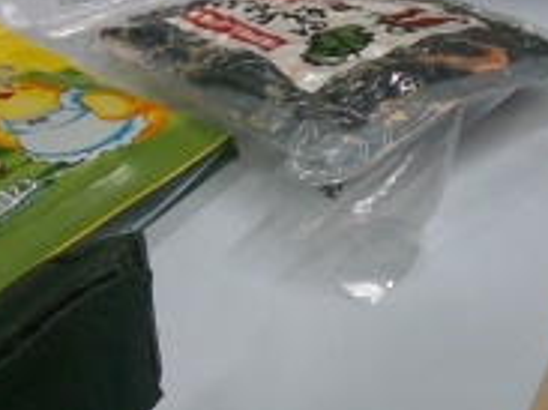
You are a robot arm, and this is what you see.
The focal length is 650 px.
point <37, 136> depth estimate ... 9.7 in
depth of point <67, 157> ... 9.2 in
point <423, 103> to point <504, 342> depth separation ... 2.3 in
